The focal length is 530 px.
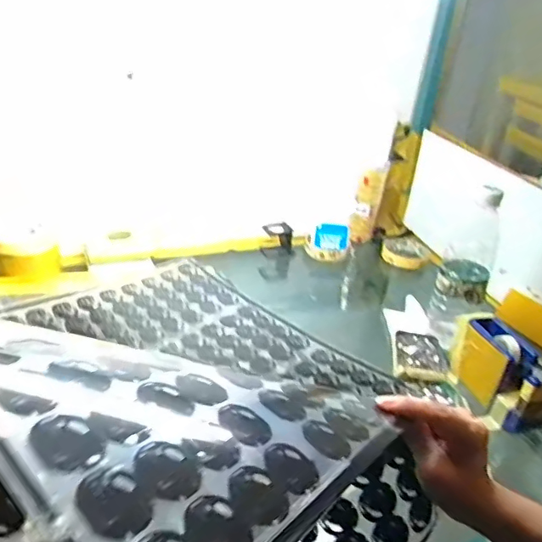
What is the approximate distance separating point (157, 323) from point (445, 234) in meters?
0.69

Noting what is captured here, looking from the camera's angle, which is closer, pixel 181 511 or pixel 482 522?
pixel 181 511

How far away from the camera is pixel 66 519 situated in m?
0.19

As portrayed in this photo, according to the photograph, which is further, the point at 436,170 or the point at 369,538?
the point at 436,170

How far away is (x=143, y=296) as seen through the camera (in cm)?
73.4

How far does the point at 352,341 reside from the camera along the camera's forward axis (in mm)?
1123

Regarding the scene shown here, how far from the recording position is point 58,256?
813mm

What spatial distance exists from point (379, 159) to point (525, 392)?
0.59 m

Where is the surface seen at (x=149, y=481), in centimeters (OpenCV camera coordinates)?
(-5.2, 8.9, 22.5)

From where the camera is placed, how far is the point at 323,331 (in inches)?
41.41

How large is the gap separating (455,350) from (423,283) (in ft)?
1.09

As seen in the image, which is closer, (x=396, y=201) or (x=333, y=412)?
(x=333, y=412)

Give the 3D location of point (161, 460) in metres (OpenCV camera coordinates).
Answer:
(-0.049, 0.085, 0.237)

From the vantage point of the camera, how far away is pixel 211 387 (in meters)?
0.30

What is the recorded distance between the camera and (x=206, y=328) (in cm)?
70.3

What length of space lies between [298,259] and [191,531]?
2.552ft

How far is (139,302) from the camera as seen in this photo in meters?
0.72

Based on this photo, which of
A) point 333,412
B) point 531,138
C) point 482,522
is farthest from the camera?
point 531,138

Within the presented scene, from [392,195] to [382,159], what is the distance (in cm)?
8.4

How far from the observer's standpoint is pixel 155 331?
68.1 centimetres

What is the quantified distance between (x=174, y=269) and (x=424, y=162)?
561 mm

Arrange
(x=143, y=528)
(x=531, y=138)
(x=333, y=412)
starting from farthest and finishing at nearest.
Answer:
(x=531, y=138) > (x=333, y=412) > (x=143, y=528)

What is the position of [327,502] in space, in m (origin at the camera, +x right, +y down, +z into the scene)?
(0.028, 0.115, 0.263)
